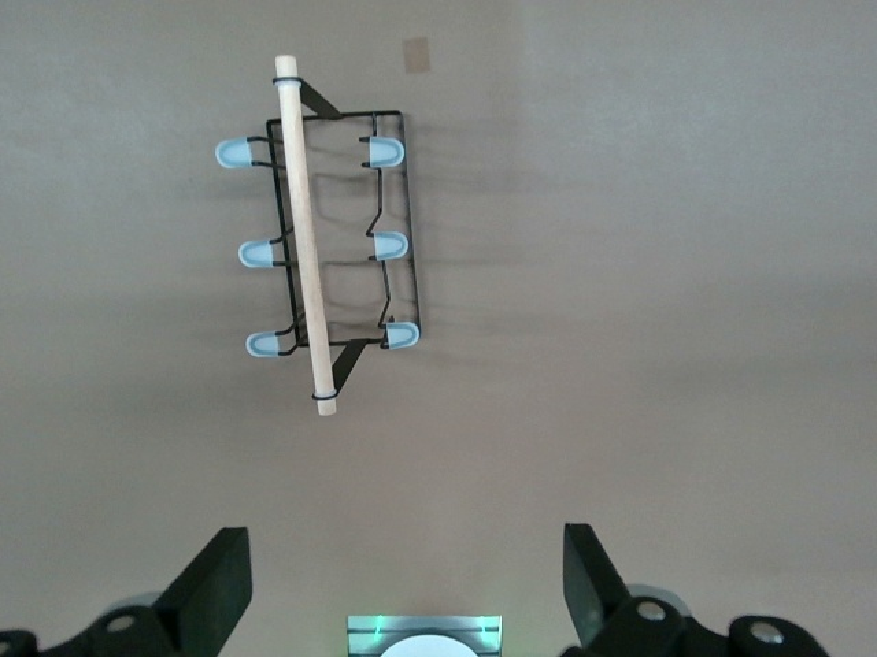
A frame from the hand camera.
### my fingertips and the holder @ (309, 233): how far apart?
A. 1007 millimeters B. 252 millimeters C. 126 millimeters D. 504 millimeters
B.

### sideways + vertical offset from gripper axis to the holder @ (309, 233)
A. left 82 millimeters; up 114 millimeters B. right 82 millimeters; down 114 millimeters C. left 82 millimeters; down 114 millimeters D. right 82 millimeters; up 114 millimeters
A.

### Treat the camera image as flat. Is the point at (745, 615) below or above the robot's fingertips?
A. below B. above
A.

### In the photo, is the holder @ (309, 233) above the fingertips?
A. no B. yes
B.

